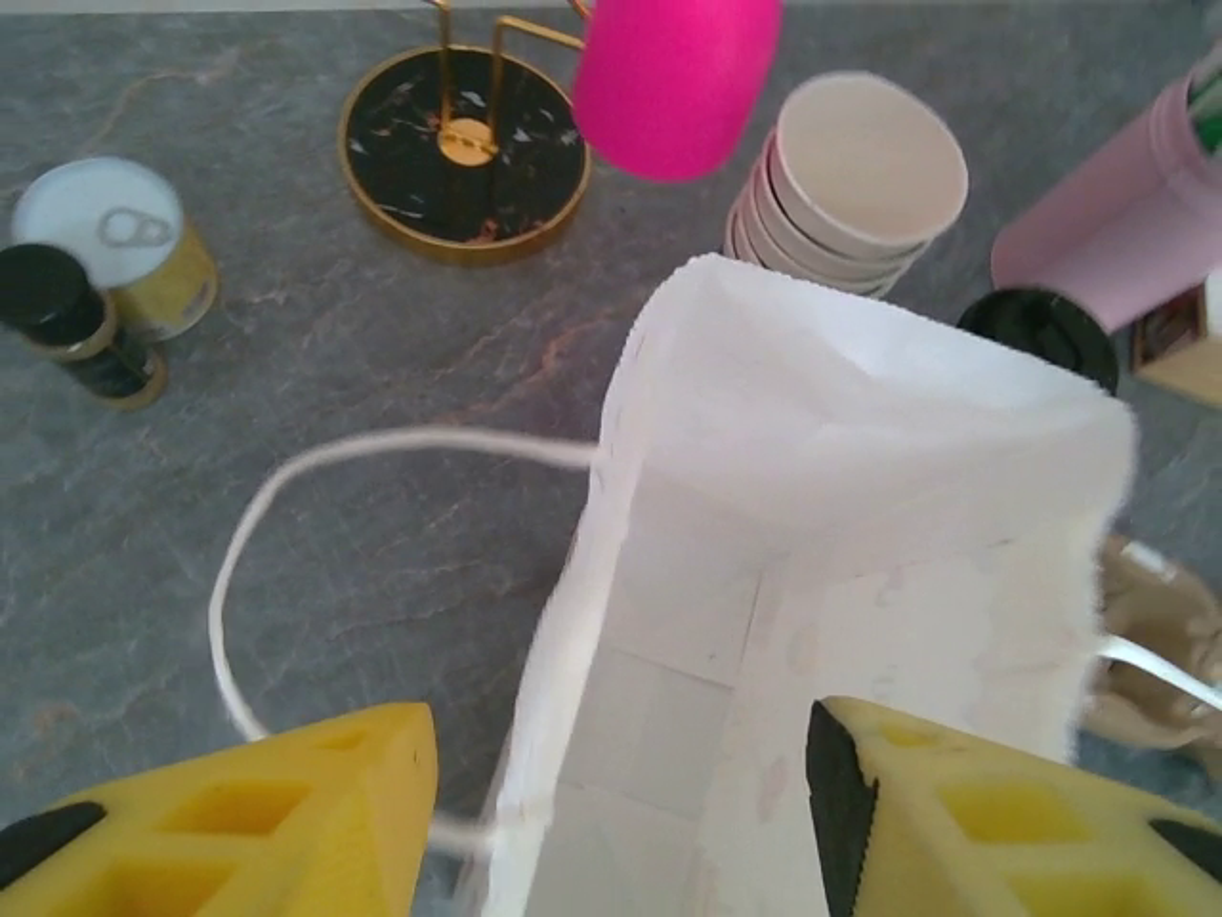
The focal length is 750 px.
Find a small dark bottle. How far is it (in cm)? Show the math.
Pixel: (65, 319)
Edge pixels: (50, 358), (104, 294)
Apparent size = sqrt((104 - 50)^2 + (358 - 294)^2) = 84 px
Actual size: about 3.9 cm
Distance from the camera = focal length * actual size / apparent size = 750 * 3.9 / 84 = 34.8 cm
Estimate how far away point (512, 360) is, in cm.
45.5
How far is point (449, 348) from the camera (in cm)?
45.0
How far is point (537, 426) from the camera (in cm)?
44.5
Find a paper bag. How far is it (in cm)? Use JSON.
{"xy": [854, 497], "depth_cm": 27.1}
